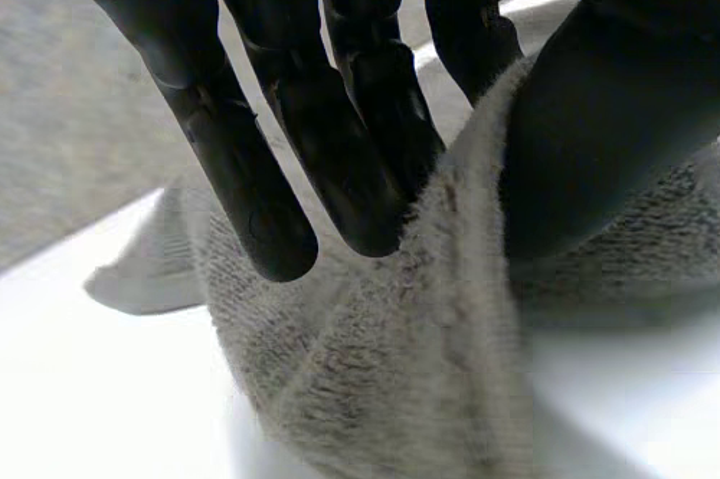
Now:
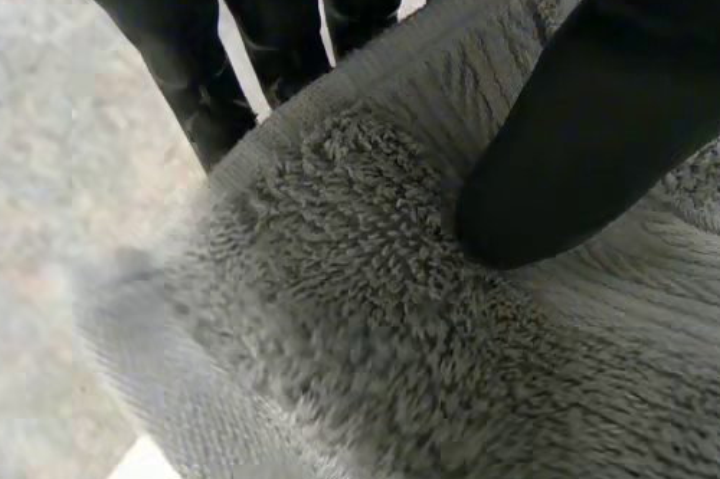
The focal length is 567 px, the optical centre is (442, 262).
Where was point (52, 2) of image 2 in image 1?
out of view
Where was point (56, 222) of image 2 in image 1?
[22, 23]
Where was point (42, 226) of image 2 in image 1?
[6, 21]
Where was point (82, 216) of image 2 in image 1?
[51, 29]
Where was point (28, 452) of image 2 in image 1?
out of view
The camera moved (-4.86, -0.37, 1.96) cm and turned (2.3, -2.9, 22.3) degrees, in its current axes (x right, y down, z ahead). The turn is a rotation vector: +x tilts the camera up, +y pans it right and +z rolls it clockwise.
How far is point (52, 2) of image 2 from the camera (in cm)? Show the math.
Same point in image 1: out of view, so can't triangulate
Depth ~ 46.8 cm
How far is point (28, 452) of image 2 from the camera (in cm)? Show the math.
Same point in image 1: out of view, so can't triangulate
Depth ~ 47.2 cm
